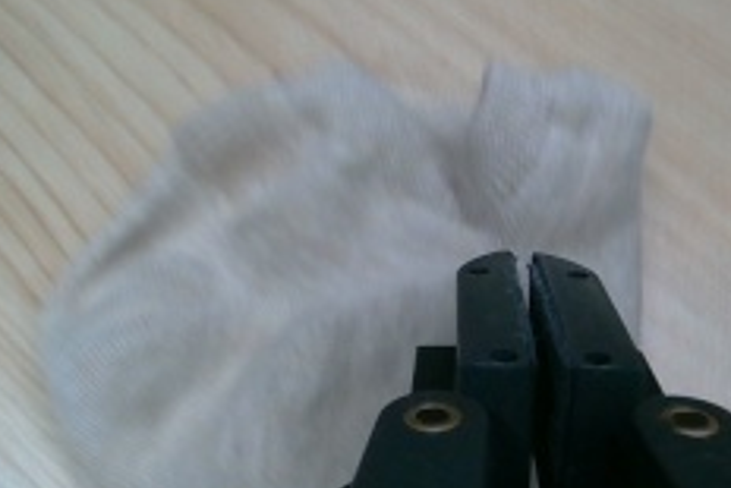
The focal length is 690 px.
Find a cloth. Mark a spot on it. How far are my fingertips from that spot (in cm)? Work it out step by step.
Where the fingertips would meet: pixel (519, 329), depth: about 11.2 cm
Cloth: pixel (247, 310), depth: about 9.5 cm
Ahead = object depth - fingertip depth = 9.5 - 11.2 = -1.7 cm
Right of the fingertips: about -3.9 cm
Down from the fingertips: about -0.4 cm
Total distance = sqrt(ahead^2 + right^2 + down^2) = sqrt((-1.7)^2 + (-3.9)^2 + (-0.4)^2) = 4.3 cm
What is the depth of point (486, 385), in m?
0.075
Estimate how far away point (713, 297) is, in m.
0.134
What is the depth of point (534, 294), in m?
0.093
